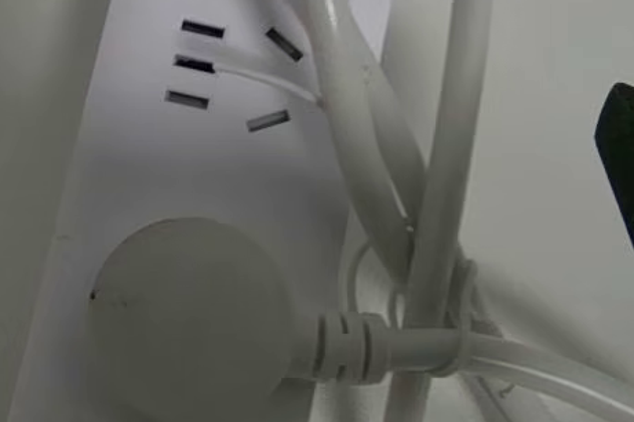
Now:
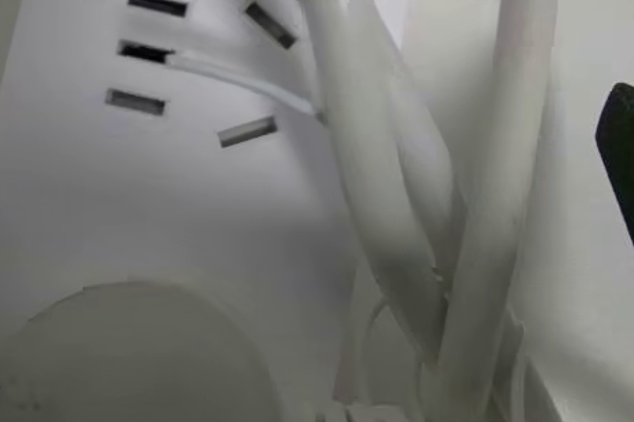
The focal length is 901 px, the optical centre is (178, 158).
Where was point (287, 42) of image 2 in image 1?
[296, 56]
